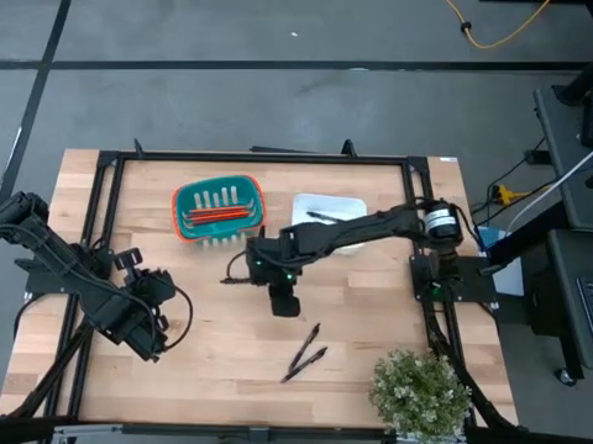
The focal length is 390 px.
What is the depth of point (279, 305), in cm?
86.1
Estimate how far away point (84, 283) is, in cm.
63.0
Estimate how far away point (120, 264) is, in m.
0.79
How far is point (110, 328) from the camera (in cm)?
62.2
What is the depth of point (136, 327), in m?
0.68
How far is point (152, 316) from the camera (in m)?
0.81
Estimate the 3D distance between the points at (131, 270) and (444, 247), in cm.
60.0
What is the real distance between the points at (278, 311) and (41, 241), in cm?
48.5
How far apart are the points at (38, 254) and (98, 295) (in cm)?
11.4
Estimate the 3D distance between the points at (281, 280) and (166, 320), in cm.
26.5
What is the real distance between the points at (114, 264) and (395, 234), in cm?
54.5
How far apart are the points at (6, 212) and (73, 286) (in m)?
0.19
